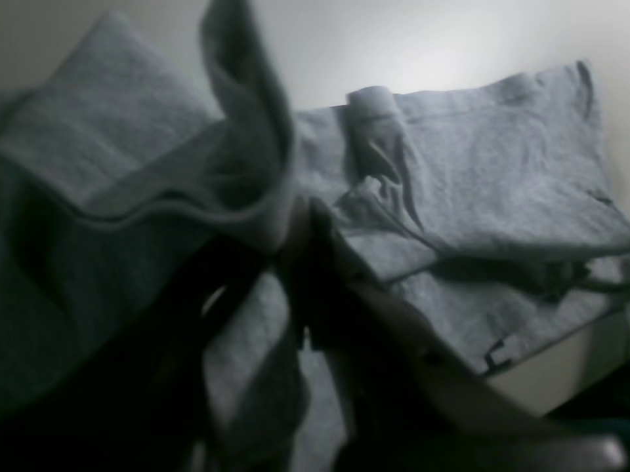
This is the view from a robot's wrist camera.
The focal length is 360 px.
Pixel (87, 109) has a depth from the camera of 152 mm.
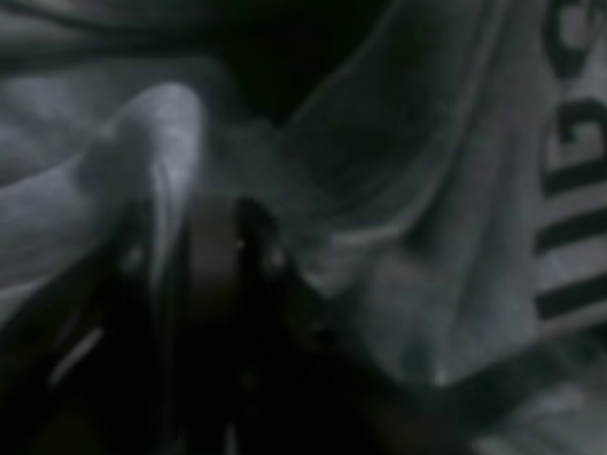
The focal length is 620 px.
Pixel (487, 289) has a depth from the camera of 153 mm.
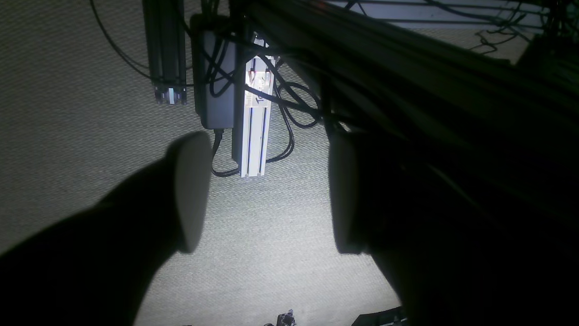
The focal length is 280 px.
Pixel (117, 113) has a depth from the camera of 624 mm.
